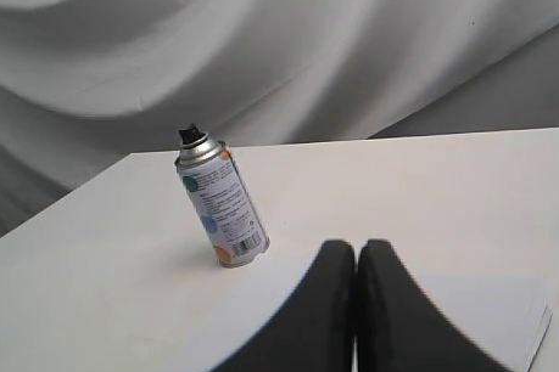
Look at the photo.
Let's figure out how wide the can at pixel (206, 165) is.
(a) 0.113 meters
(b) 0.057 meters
(b) 0.057 meters
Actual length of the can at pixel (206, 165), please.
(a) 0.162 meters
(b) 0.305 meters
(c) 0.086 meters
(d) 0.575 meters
(a) 0.162 meters
